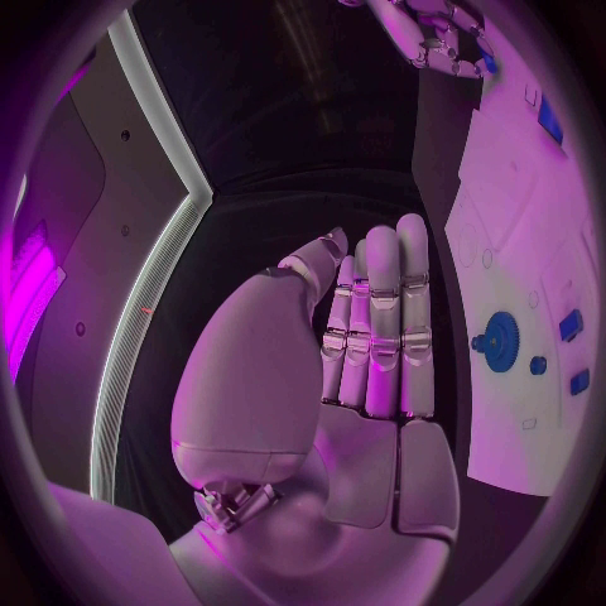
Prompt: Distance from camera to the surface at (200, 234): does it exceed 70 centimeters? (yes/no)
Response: yes

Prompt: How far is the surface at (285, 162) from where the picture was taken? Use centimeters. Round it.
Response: Approximately 106 centimeters.

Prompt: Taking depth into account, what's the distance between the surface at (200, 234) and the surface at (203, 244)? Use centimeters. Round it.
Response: roughly 16 centimeters

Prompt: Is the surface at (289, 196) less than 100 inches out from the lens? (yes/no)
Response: yes

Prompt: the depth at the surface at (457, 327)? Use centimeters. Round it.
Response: Looks like 24 centimeters.

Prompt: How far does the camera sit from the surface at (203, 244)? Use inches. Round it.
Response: About 44 inches from the camera.

